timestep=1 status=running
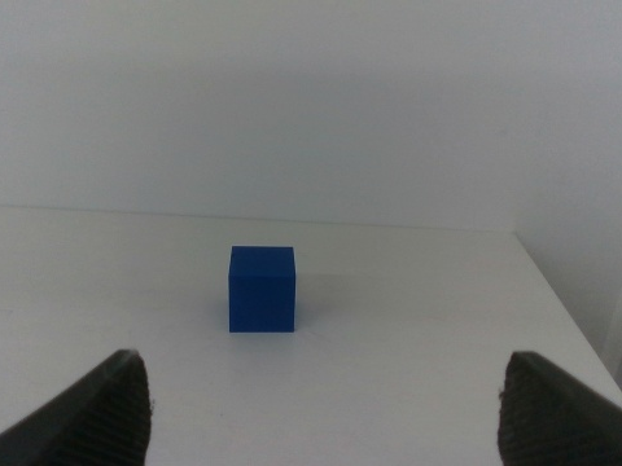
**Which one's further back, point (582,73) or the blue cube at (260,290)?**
Point (582,73)

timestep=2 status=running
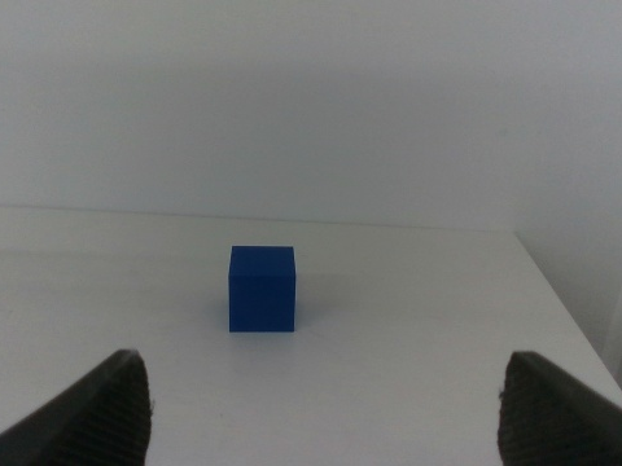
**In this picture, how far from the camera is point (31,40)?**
Roughly 59.5 cm

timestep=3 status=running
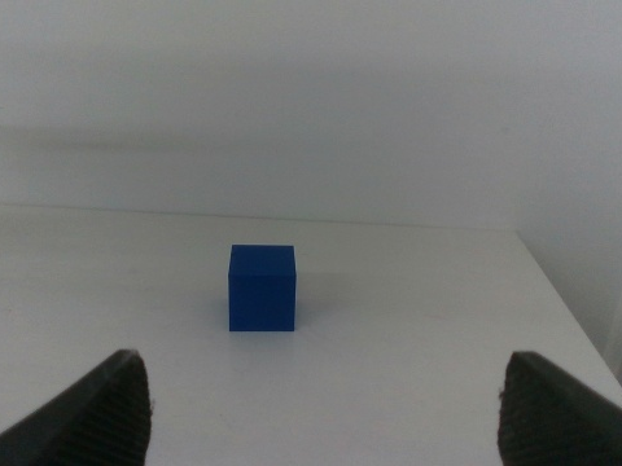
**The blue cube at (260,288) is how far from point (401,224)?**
Roughly 27.8 cm

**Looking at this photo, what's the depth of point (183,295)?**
Roughly 49.9 cm

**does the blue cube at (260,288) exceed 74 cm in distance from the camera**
No

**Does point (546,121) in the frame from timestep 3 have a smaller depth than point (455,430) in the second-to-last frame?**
No

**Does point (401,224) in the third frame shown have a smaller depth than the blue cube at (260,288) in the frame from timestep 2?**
No

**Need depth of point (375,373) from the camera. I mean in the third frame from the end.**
Roughly 41.5 cm

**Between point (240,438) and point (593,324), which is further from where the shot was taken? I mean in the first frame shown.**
Point (593,324)

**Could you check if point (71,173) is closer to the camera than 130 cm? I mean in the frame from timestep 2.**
Yes

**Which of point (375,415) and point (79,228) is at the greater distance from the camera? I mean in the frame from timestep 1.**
Point (79,228)

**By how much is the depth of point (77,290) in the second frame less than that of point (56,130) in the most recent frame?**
13.5 cm

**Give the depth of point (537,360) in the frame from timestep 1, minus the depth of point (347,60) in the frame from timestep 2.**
-48.5 cm

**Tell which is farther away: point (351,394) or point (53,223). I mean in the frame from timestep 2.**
Point (53,223)

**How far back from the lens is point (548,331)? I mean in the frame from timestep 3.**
Roughly 47.9 cm

